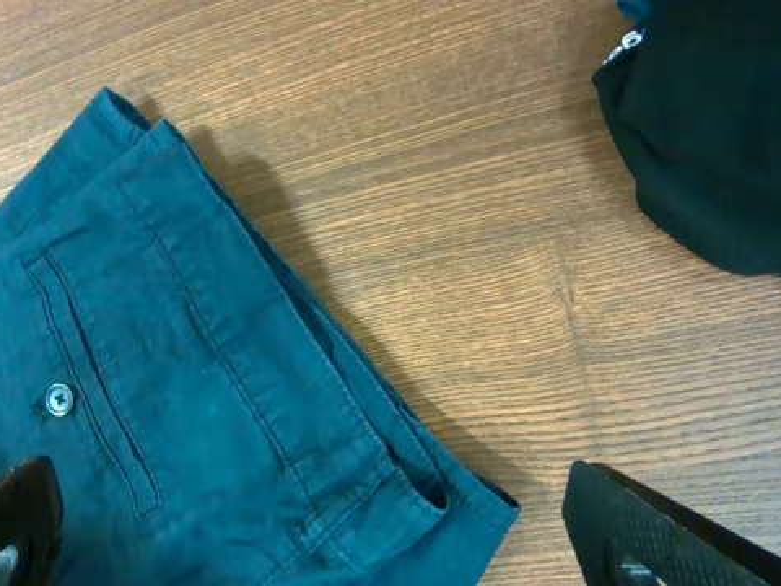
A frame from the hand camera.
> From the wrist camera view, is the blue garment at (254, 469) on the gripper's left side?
Yep.
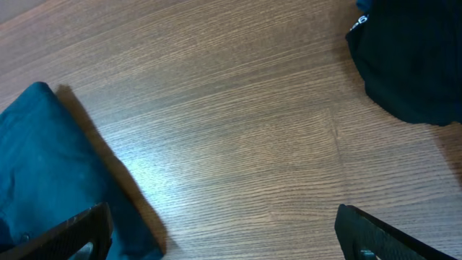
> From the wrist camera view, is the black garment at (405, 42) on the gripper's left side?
Nope.
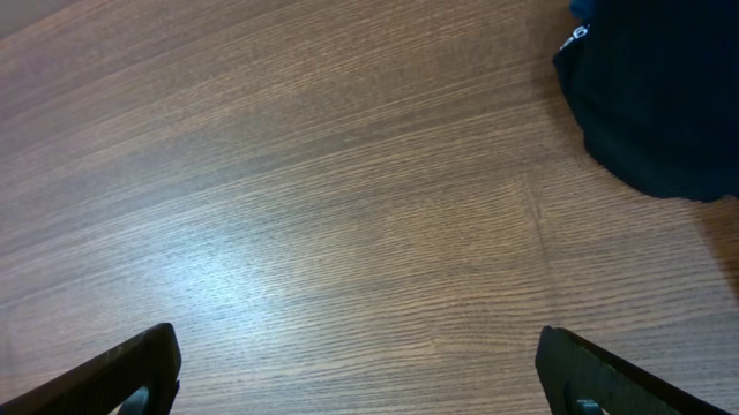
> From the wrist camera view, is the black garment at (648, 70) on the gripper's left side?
Nope.
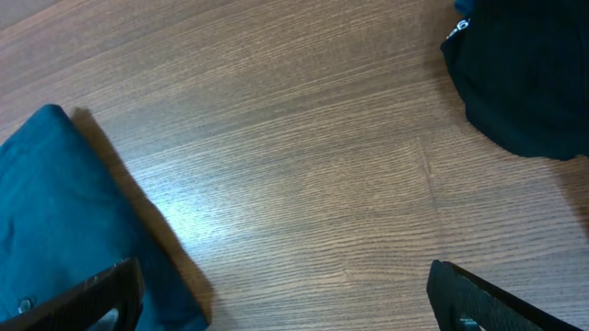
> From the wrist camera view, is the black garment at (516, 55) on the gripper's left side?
Nope.
